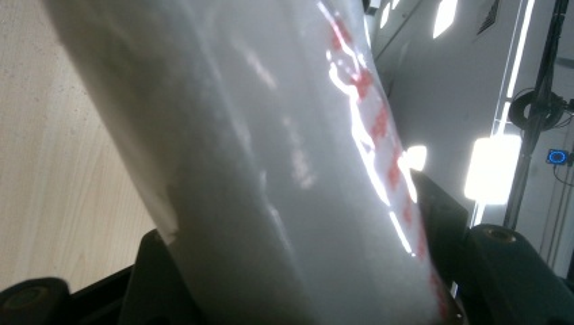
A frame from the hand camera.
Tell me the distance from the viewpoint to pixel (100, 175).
0.270 m

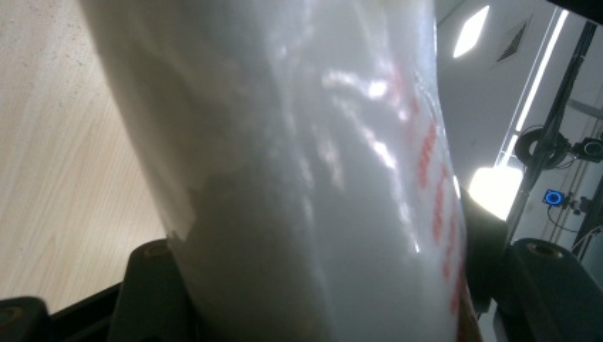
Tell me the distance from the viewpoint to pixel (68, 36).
0.202 m

